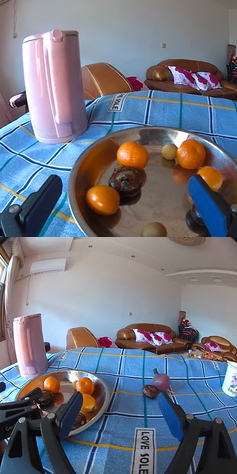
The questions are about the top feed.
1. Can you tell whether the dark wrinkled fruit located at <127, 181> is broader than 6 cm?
nope
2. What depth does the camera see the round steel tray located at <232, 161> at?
around 18.3 cm
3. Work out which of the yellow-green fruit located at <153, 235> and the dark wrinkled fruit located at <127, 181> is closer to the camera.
the yellow-green fruit
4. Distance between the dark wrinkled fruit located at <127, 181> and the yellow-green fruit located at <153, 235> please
around 7.6 cm
